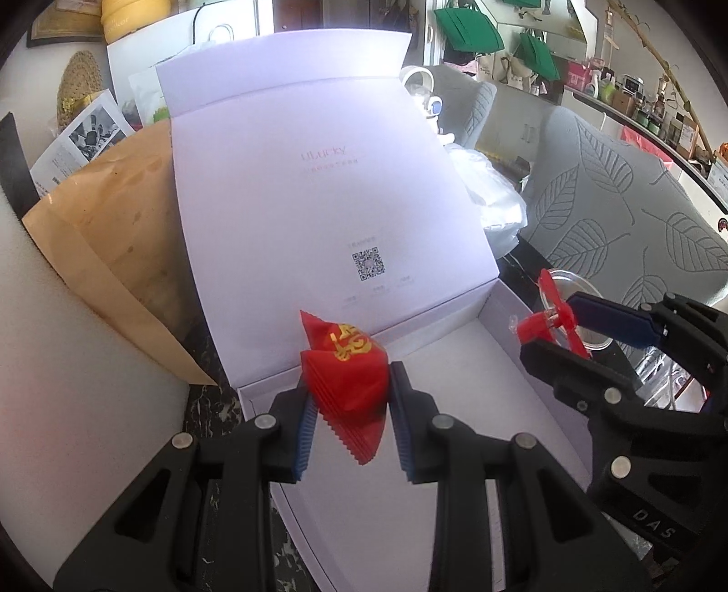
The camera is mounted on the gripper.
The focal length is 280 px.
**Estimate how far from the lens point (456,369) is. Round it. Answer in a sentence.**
The camera depth at point (456,369) is 22 cm.

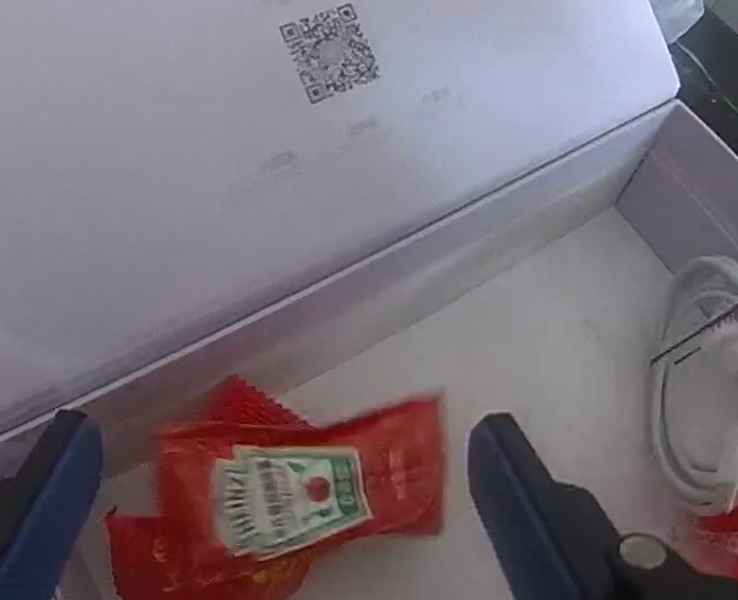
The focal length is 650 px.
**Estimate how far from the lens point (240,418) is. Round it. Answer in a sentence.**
The camera depth at point (240,418) is 15 cm.

